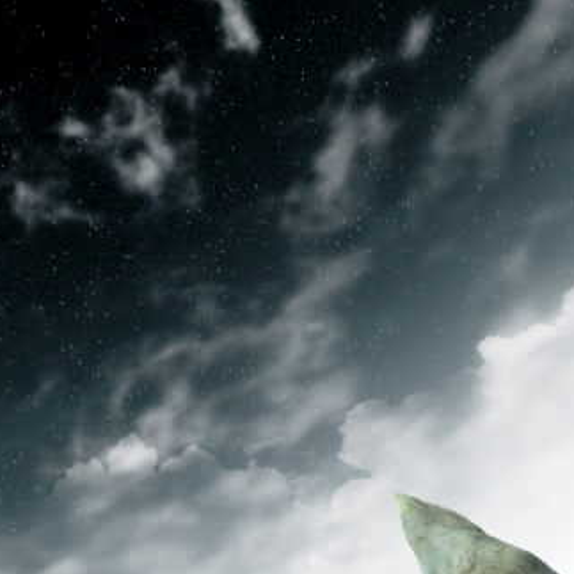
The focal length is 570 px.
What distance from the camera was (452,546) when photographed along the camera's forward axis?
38611 millimetres

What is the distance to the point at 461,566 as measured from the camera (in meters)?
37.4

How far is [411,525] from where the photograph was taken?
4110 cm

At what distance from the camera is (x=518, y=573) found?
36.1 m
